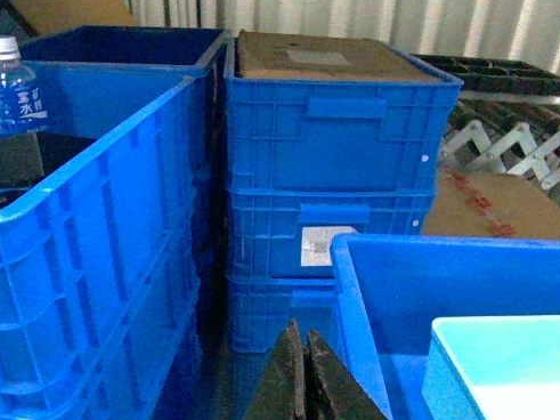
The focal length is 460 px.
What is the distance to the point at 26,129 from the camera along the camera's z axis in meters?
0.568

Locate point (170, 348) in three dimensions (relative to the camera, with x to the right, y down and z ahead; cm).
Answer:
(-14.4, 18.3, 59.0)

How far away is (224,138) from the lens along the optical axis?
0.759 metres

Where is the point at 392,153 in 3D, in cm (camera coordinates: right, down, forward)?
(15.8, -7.8, 67.1)

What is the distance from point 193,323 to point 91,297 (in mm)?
377

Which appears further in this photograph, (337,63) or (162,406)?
(337,63)

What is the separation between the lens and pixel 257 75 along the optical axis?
0.618 meters

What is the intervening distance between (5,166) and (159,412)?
1.119 feet

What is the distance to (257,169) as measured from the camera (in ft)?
2.158

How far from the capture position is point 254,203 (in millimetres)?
675

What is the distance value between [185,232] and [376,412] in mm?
575

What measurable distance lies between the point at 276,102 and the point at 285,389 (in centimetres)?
56.9

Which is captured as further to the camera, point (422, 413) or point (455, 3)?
point (455, 3)

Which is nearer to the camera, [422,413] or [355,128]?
[422,413]

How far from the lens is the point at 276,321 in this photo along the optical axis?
783 millimetres

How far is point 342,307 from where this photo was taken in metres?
0.416

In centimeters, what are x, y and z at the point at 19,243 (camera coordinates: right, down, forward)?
(-15.3, 2.0, 26.3)

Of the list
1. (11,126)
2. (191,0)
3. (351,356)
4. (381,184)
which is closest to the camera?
(351,356)

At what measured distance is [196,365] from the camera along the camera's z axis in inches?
29.71

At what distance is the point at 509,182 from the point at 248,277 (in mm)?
700

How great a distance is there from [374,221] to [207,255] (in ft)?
0.913

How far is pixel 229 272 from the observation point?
0.741 metres

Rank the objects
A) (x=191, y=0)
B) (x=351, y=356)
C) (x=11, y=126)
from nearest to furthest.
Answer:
(x=351, y=356)
(x=11, y=126)
(x=191, y=0)
